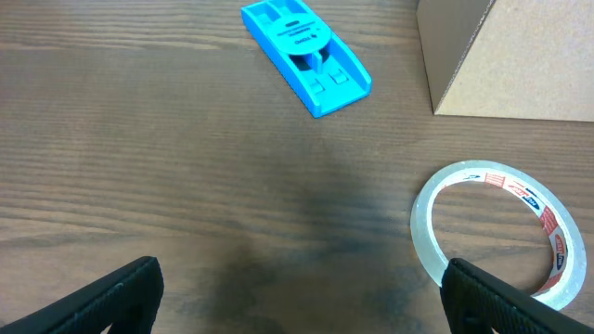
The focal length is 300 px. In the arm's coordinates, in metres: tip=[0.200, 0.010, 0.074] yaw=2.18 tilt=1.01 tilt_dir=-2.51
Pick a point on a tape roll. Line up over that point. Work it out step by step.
Tape roll: pixel (475, 171)
Where the gripper would land: (301, 307)
Gap right in the image ≈ 0.114 m
Gap up in the image ≈ 0.081 m
Image right, in the arm's axes = (cos(yaw), sin(yaw)) = (cos(2.18), sin(2.18)) = (-0.572, 0.820)
Image up, in the arm's axes = (-sin(yaw), cos(yaw)) = (-0.820, -0.572)
Move = gap right * image right + gap up * image up = 0.114 * (-0.572, 0.820) + 0.081 * (-0.820, -0.572) = (-0.132, 0.047) m
New position = tip + move = (0.200, 0.010) + (-0.132, 0.047) = (0.068, 0.057) m
Distance to move = sqrt((-0.132)^2 + 0.047^2) = 0.140 m
Lined up before moving (within 0.02 m)? 0.140 >= 0.02, so no
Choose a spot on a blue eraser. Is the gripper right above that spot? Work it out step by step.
Blue eraser: pixel (320, 68)
Where the gripper would land: (301, 307)
Gap right in the image ≈ 0.014 m
Gap up in the image ≈ 0.174 m
Image right, in the arm's axes = (cos(yaw), sin(yaw)) = (cos(2.18), sin(2.18)) = (-0.572, 0.820)
Image up, in the arm's axes = (-sin(yaw), cos(yaw)) = (-0.820, -0.572)
Move = gap right * image right + gap up * image up = 0.014 * (-0.572, 0.820) + 0.174 * (-0.820, -0.572) = (-0.151, -0.088) m
New position = tip + move = (0.200, 0.010) + (-0.151, -0.088) = (0.049, -0.078) m
Distance to move = sqrt((-0.151)^2 + (-0.088)^2) = 0.175 m
Lined up (within 0.02 m)? 0.175 >= 0.02, so no
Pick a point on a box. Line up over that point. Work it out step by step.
Box: pixel (508, 47)
Where the gripper would land: (301, 307)
Gap right in the image ≈ 0.122 m
Gap up in the image ≈ 0.131 m
Image right, in the arm's axes = (cos(yaw), sin(yaw)) = (cos(2.18), sin(2.18)) = (-0.572, 0.820)
Image up, in the arm's axes = (-sin(yaw), cos(yaw)) = (-0.820, -0.572)
Move = gap right * image right + gap up * image up = 0.122 * (-0.572, 0.820) + 0.131 * (-0.820, -0.572) = (-0.177, 0.025) m
New position = tip + move = (0.200, 0.010) + (-0.177, 0.025) = (0.023, 0.035) m
Distance to move = sqrt((-0.177)^2 + 0.025^2) = 0.179 m
Lined up before moving (within 0.02 m)? 0.179 >= 0.02, so no
